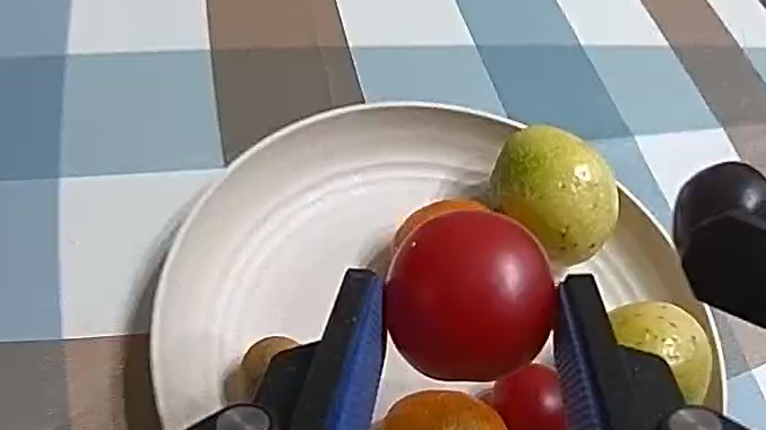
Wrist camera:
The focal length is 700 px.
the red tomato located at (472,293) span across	3 centimeters.
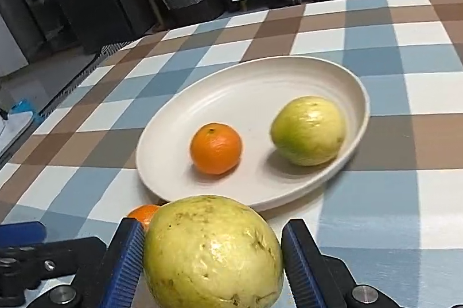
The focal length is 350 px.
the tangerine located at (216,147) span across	4 centimeters.
